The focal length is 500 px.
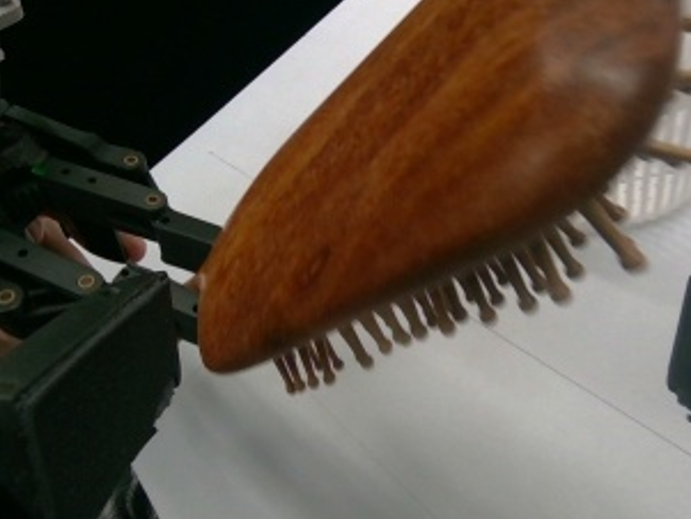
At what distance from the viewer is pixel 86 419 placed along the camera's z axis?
2.60 inches

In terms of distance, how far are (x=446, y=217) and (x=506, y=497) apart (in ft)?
0.661

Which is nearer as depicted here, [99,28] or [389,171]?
[389,171]

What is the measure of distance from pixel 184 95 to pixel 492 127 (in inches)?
50.76

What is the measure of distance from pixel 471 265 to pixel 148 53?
1.248 meters

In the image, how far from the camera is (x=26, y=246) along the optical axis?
169 millimetres

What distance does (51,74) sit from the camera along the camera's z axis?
3.475 feet

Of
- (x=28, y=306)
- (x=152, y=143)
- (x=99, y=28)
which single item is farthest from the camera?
(x=152, y=143)

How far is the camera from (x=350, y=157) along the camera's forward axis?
0.091 metres

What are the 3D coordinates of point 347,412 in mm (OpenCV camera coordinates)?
(2, 86, 281)

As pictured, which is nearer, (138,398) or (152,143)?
(138,398)

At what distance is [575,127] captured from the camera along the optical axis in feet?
0.187

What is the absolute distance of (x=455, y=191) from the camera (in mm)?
67

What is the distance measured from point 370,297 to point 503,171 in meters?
0.028

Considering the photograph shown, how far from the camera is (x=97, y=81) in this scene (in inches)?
43.78

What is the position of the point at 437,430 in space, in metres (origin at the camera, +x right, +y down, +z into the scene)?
(0.048, 0.088, 0.254)

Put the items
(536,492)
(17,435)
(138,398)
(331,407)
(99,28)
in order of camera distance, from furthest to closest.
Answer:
(99,28) > (331,407) > (536,492) > (138,398) > (17,435)

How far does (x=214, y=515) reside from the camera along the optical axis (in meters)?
0.278

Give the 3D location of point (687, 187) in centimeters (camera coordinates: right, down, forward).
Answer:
(17.9, -3.8, 24.9)

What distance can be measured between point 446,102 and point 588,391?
0.681ft

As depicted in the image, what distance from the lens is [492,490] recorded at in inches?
8.91

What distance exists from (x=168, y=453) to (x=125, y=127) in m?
1.054

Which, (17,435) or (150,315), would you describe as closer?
(17,435)
